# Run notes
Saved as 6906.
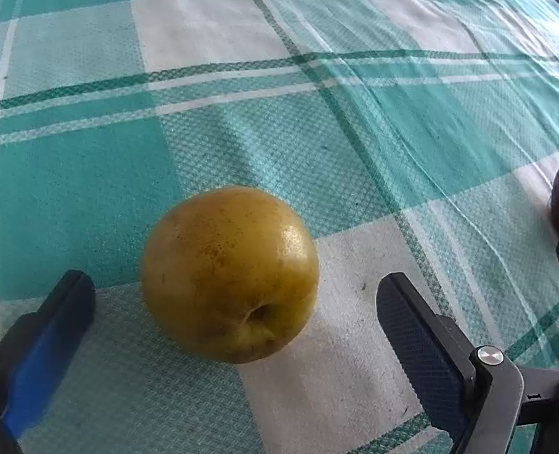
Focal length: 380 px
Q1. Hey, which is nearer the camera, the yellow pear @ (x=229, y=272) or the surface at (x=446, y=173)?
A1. yellow pear @ (x=229, y=272)

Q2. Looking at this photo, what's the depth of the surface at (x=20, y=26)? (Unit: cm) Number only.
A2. 16.0

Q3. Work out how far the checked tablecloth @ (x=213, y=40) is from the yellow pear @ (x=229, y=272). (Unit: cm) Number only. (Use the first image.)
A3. 14.9

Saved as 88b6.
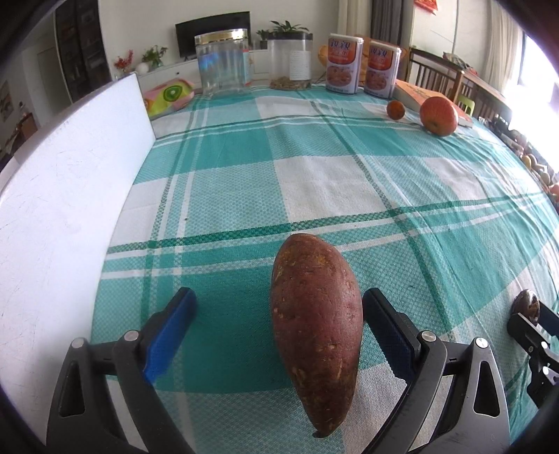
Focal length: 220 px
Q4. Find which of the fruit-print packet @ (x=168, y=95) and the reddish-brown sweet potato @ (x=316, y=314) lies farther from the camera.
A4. fruit-print packet

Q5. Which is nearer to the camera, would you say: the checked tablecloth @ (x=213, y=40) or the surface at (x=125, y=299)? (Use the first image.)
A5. surface at (x=125, y=299)

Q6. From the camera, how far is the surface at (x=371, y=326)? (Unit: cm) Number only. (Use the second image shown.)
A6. 9.4

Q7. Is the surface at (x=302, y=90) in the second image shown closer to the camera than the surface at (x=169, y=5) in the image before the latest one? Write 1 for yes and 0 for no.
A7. 0

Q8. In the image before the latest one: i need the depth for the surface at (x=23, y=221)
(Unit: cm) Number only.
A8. 11.6

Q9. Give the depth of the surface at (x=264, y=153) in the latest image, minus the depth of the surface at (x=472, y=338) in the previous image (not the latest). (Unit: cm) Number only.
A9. 6.1

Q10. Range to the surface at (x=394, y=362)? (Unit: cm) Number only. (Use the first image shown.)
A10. 12.6

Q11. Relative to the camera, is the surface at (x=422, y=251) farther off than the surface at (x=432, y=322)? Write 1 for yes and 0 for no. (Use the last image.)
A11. 1

